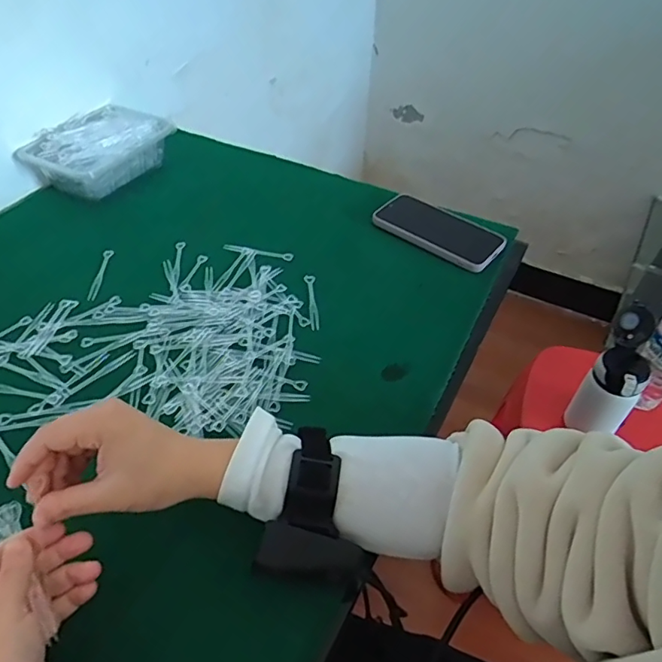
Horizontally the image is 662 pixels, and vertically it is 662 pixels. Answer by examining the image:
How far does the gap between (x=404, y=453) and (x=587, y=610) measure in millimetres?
149

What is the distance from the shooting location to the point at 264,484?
36.7 cm

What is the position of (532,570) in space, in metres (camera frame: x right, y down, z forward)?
(0.120, 0.142, 0.314)

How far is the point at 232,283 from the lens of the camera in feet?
1.939

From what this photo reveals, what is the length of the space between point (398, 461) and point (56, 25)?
74.5 centimetres

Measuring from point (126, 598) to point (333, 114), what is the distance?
1201mm

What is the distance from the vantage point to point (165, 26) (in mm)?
812

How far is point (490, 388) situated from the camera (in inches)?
53.78

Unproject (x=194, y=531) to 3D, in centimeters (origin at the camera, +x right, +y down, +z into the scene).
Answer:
(-12.3, 18.0, 47.6)

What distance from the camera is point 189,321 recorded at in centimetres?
54.5

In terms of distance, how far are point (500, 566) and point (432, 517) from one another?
0.175ft

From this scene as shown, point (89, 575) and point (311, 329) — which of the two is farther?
point (311, 329)

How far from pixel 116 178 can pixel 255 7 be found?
0.436 m

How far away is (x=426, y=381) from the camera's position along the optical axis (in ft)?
1.657

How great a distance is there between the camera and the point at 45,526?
1.136 feet

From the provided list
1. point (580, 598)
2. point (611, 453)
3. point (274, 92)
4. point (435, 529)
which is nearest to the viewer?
point (580, 598)

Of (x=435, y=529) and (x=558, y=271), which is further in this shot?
(x=558, y=271)

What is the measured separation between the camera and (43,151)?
67.3cm

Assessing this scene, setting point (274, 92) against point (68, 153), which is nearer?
point (68, 153)

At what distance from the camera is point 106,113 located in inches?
29.41

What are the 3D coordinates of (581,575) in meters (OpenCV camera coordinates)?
(0.137, 0.133, 0.289)

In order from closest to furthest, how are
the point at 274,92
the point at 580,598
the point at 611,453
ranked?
1. the point at 580,598
2. the point at 611,453
3. the point at 274,92

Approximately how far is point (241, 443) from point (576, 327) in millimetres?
1532
